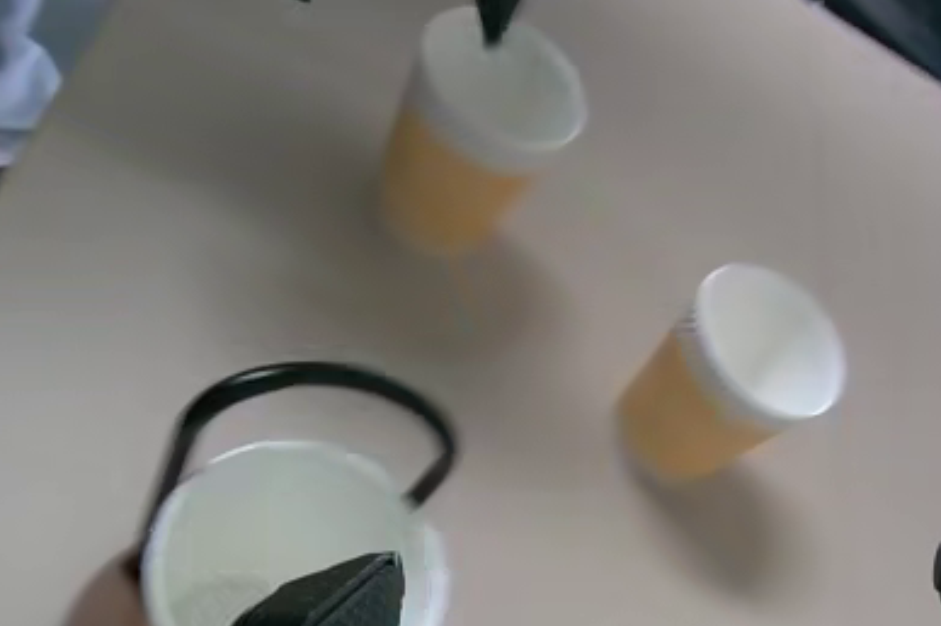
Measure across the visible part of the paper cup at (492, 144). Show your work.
Actual size ~ 6.1 cm
Edge pixels: (397, 114), (547, 162)
Size in the image = sqrt((547 - 397)**2 + (162 - 114)**2) = 157 px
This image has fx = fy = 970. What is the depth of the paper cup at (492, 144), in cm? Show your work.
Depth = focal length * actual size / size in the image = 970 * 6.1 / 157 = 37.7 cm
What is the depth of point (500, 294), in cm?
43.8
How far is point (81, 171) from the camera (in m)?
0.360
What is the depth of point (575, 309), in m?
0.456
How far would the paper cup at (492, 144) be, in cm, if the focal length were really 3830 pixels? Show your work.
Depth = focal length * actual size / size in the image = 3830 * 6.1 / 157 = 148.8 cm
